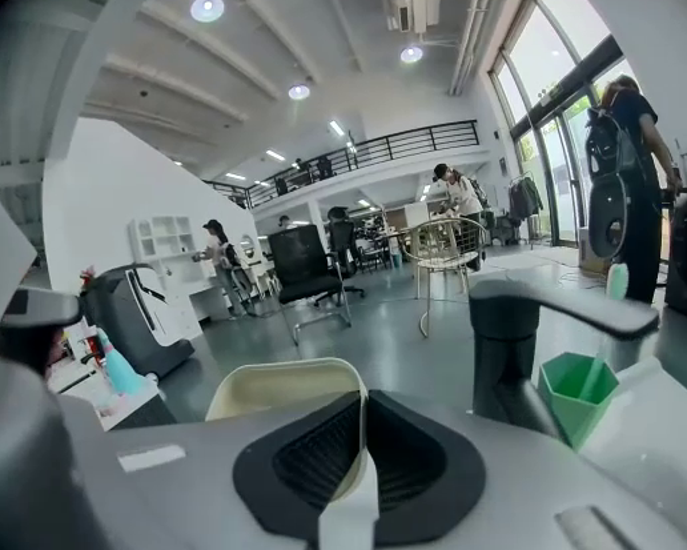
Prompt: distance camera point 498,271
Response: 2.13 meters

Prompt: Please tell me whether point 326,123 or point 530,273 is farther from the camera.
Response: point 326,123

Prompt: Verify: point 216,147 has smaller depth from the camera than point 369,312.
Response: no

Prompt: Between point 456,181 and point 444,300, which is nearer the lens?
Response: point 444,300

Prompt: Checking: how far is point 444,300 from point 530,273?
Response: 1.20 meters

Prompt: Between point 216,147 and point 498,271, what's the distance?
Response: 9.10 meters

